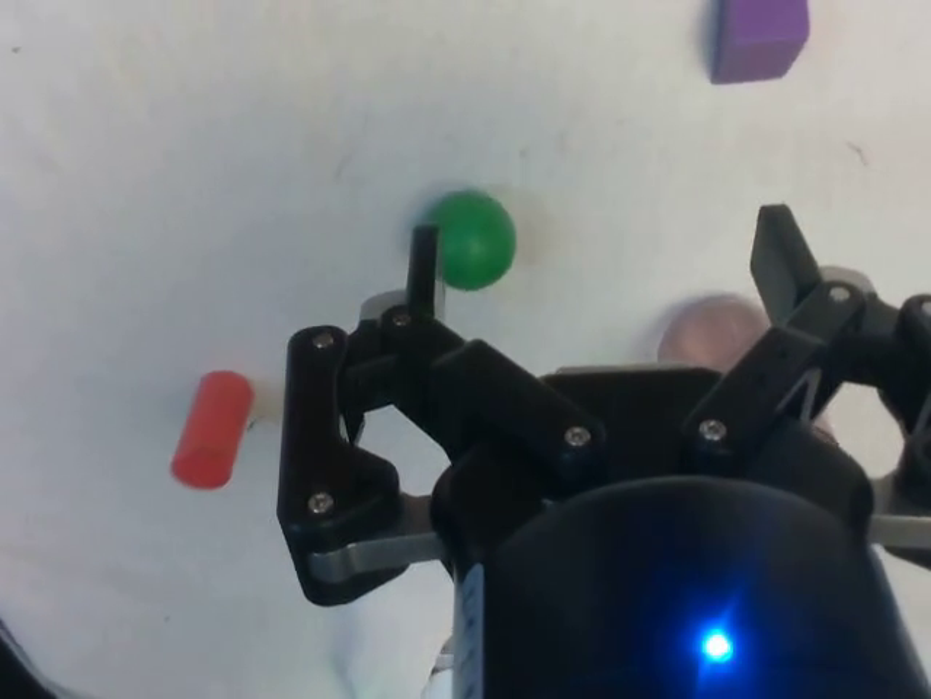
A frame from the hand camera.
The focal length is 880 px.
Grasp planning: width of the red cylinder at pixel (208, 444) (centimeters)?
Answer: For the red cylinder at pixel (208, 444), the width is 2.9 cm.
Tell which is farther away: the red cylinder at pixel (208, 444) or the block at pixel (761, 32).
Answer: Between the red cylinder at pixel (208, 444) and the block at pixel (761, 32), the more distant from the lens is the red cylinder.
